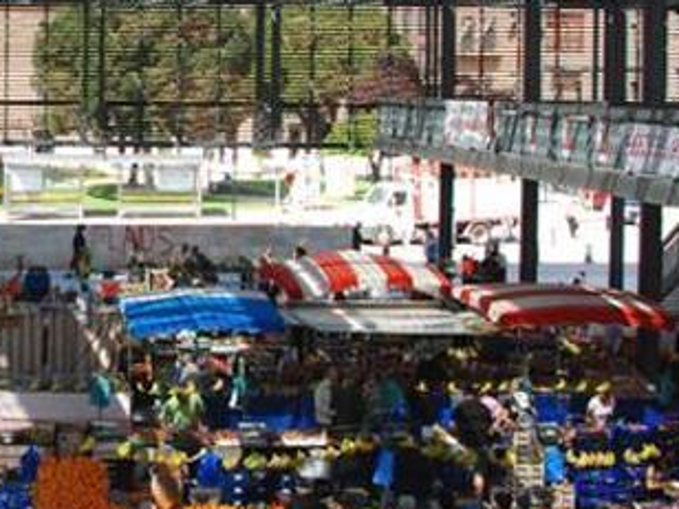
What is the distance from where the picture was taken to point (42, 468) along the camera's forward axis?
64.3 ft

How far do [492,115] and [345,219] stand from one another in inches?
980

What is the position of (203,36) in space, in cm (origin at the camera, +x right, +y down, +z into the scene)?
(-289, -466, 4860)

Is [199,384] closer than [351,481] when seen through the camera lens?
No

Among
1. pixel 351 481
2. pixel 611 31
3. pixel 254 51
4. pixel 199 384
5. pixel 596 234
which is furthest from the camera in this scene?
pixel 596 234

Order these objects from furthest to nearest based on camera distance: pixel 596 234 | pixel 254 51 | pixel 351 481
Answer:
pixel 596 234 → pixel 254 51 → pixel 351 481

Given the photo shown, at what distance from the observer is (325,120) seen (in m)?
46.0

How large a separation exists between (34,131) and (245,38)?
6.96m

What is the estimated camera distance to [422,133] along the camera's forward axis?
129 ft

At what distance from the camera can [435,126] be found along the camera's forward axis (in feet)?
125

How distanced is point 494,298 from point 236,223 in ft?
67.7

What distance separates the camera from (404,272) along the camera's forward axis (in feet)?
92.7

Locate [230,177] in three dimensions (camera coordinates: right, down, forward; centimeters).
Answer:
(-322, -228, 6732)

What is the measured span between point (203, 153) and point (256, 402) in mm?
39500

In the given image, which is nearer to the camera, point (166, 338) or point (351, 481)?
point (351, 481)

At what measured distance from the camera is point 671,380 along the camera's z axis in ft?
88.6

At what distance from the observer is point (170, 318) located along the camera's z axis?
2395cm

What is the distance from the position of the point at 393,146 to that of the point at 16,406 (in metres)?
20.5

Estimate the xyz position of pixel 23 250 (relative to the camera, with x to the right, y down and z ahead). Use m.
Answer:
(-6.38, -0.10, 45.65)

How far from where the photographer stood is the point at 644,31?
31.3 m

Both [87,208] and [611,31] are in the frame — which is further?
[87,208]

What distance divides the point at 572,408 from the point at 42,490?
6.80 m

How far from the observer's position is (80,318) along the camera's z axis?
96.9ft
